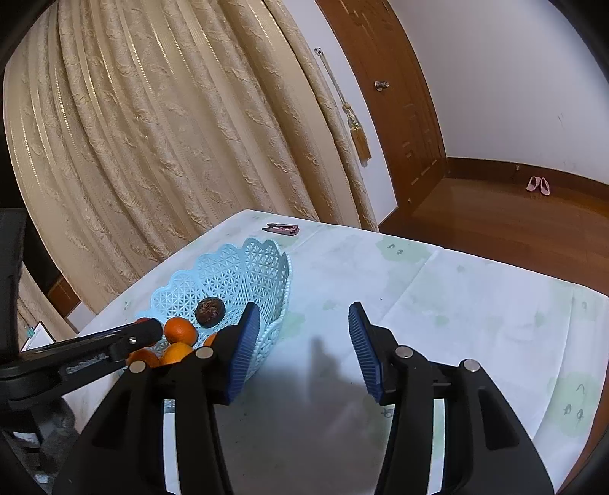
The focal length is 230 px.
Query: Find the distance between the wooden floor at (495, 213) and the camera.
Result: Maybe 4.0 ft.
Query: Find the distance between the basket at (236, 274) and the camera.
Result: Maybe 0.9 ft.
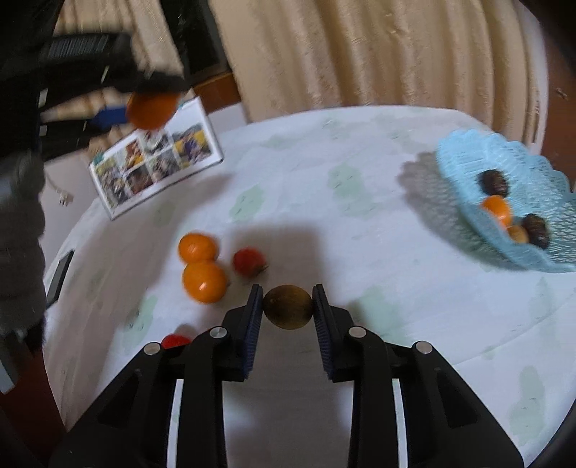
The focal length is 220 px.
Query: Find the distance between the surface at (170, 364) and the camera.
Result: Maybe 0.2 ft.
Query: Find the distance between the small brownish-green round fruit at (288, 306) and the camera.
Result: Maybe 0.4 ft.
